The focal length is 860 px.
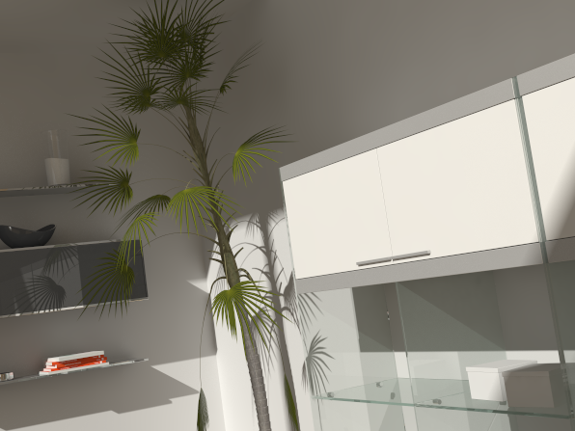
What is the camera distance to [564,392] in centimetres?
226

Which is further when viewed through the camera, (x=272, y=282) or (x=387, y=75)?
(x=272, y=282)

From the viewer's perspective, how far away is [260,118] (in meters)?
4.10

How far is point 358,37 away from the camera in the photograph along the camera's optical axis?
11.1 ft

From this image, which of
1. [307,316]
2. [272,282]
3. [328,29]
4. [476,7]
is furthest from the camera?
[272,282]

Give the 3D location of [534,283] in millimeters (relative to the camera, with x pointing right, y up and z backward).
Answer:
(772, -213, -2688)

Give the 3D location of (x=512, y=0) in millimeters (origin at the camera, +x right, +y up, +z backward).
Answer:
(705, 674, -2674)

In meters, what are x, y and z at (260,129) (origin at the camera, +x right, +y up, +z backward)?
(-0.13, 0.41, -4.11)

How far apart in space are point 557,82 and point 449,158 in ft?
1.40

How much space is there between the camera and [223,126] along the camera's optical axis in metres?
4.45

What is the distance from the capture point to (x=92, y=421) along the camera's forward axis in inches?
170

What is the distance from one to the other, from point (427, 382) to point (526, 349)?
0.35 m

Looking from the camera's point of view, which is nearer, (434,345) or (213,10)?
(434,345)

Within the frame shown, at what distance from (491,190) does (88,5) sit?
2331 millimetres

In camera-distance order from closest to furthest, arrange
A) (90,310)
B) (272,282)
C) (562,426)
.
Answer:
(562,426), (272,282), (90,310)

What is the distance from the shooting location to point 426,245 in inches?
98.5

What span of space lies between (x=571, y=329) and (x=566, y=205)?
1.02ft

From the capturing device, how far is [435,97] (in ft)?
9.90

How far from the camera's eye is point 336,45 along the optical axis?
3.52 m

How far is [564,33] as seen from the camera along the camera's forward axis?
8.24ft

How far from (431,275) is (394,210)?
25 centimetres

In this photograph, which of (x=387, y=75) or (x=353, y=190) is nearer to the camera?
(x=353, y=190)

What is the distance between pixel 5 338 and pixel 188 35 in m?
1.75
